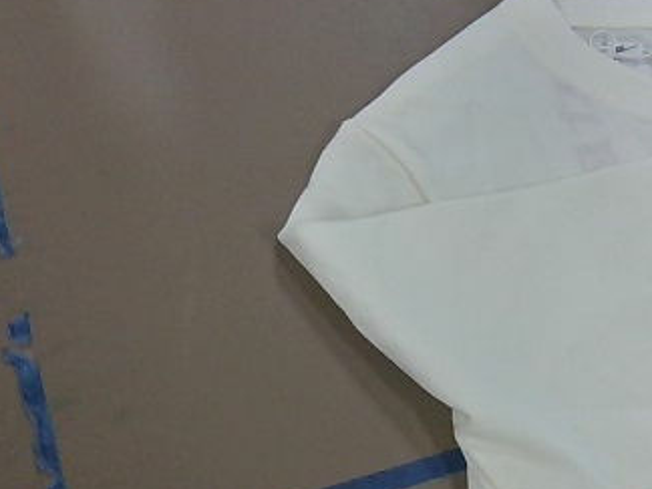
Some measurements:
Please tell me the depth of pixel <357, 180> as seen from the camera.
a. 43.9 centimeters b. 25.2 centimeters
a
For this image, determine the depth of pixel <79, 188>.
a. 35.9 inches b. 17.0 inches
b
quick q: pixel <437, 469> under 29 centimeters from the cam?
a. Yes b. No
b
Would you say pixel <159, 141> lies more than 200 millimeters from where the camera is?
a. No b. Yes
b
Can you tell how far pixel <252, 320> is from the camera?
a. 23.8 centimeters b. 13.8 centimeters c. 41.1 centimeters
c
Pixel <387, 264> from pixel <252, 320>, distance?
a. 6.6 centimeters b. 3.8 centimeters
a
